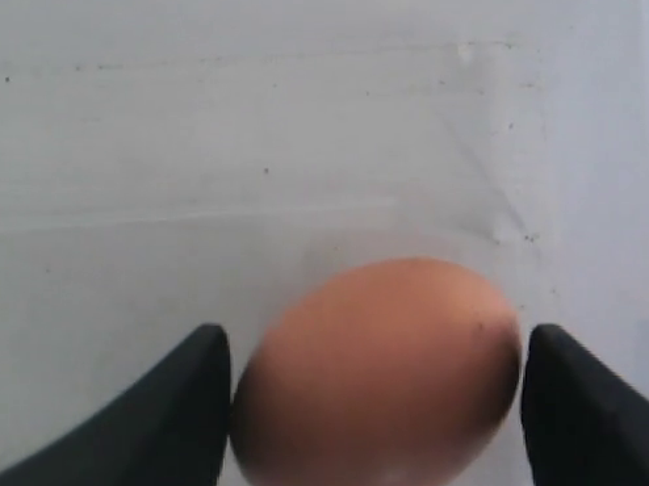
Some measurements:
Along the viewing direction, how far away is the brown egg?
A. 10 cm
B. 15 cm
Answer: A. 10 cm
